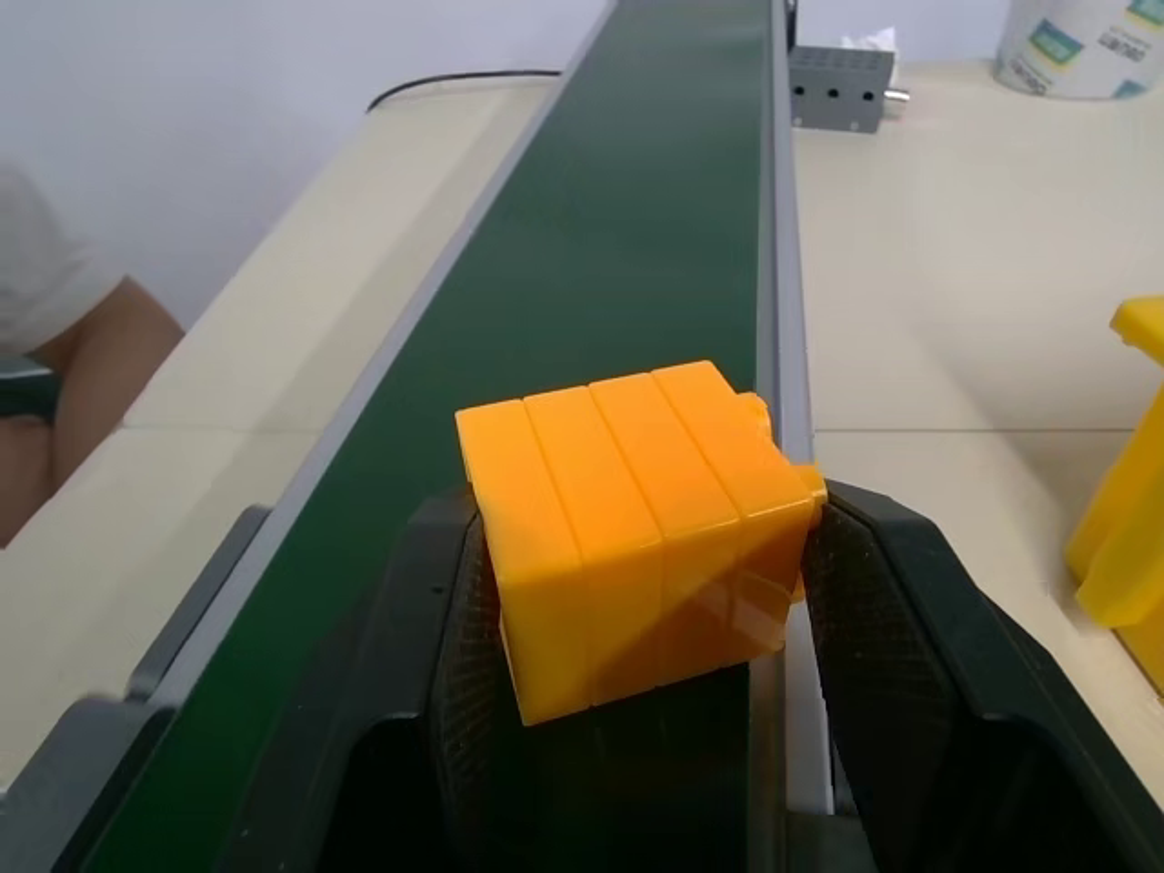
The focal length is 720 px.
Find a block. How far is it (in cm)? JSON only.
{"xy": [628, 528], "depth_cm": 8.6}
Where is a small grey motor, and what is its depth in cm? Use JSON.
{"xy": [841, 82], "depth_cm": 40.8}
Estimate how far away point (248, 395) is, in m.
0.277
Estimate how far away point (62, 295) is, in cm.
53.8
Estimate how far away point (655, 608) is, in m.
0.089
